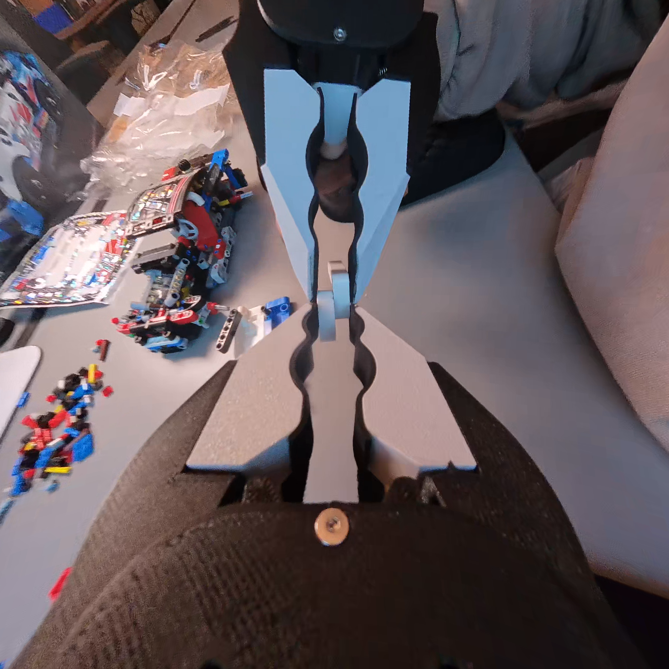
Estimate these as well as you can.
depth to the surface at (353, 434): 18.5 centimeters
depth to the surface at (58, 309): 36.7 centimeters
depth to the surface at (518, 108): 26.2 centimeters
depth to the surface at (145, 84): 48.7 centimeters
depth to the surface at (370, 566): 4.5 centimeters
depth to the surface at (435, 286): 22.1 centimeters
